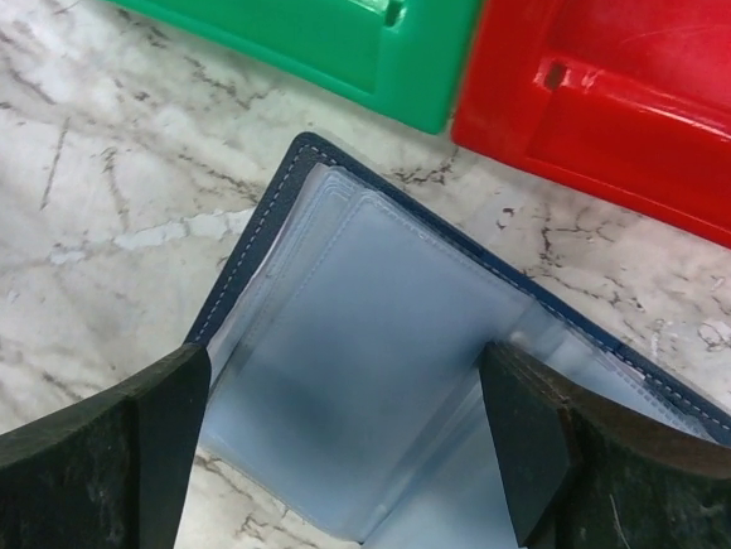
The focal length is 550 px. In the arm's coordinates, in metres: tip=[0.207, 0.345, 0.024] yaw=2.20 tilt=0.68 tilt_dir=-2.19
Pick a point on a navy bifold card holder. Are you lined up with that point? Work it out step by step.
Navy bifold card holder: at (362, 302)
Going straight down, the gripper lands at: (354, 346)
Error right in the image ≈ 0.002 m
Error up in the image ≈ 0.013 m
Image right, in the arm's axes = (cos(yaw), sin(yaw)) = (cos(2.20), sin(2.20)) = (-0.589, 0.808)
Image up, in the arm's axes = (-sin(yaw), cos(yaw)) = (-0.808, -0.589)
Move = error right × image right + error up × image up = 0.002 × (-0.589, 0.808) + 0.013 × (-0.808, -0.589) = (-0.012, -0.006) m
Goal = tip + move = (0.207, 0.345) + (-0.012, -0.006) = (0.195, 0.339) m
Length of the move = √((-0.012)² + (-0.006)²) = 0.013 m
Lined up (within 0.02 m)? 0.013 < 0.02, so yes
